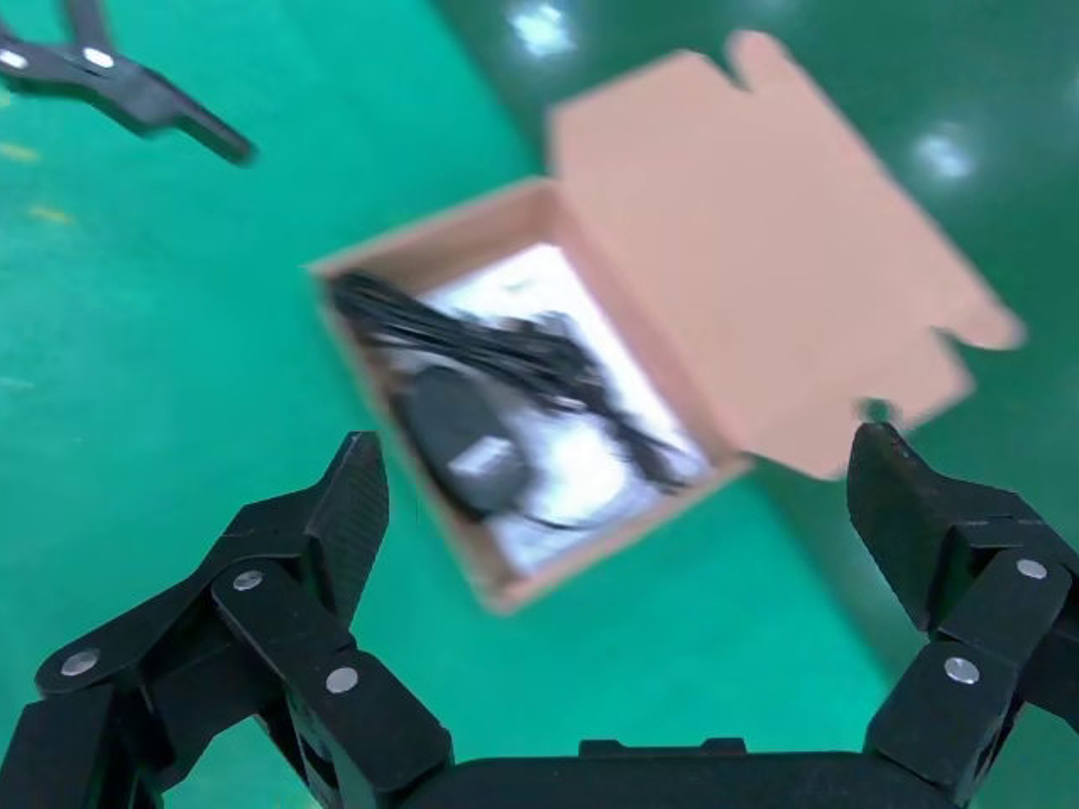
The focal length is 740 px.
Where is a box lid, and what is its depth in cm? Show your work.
Pixel: (800, 283)
Edges: (619, 80), (914, 424)
Size in the image = √((914 - 619)² + (424 - 80)²) = 453 px
Physical size ≈ 33.4 cm
Depth = focal length · physical size / size in the image = 740 · 33.4 / 453 = 54.6 cm
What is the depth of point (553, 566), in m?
0.396
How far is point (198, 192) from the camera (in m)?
0.466
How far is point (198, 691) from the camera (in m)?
0.095
